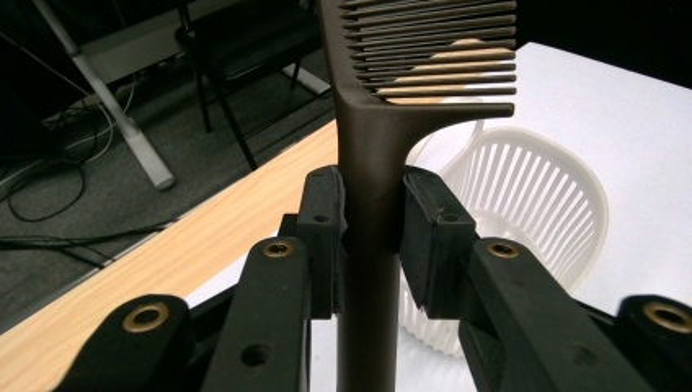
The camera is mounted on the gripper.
| further back: the basket at (523, 196) or the dark brown comb at (382, 123) | the basket |
| Euclidean the basket at (523, 196)–the spot at (64, 330) | 0.38 m |
| the spot at (172, 46)/the spot at (64, 330) closer to camera | the spot at (64, 330) |
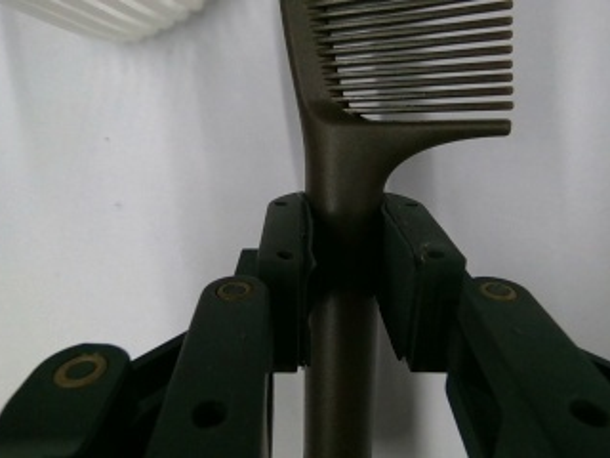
| further back: the comb at (406, 86) or the spot at (229, 168) | the spot at (229, 168) |
| Euclidean the spot at (563, 136)–the comb at (406, 86) | 0.05 m |
| the spot at (149, 407)/the spot at (370, 401) closer to camera | the spot at (149, 407) |
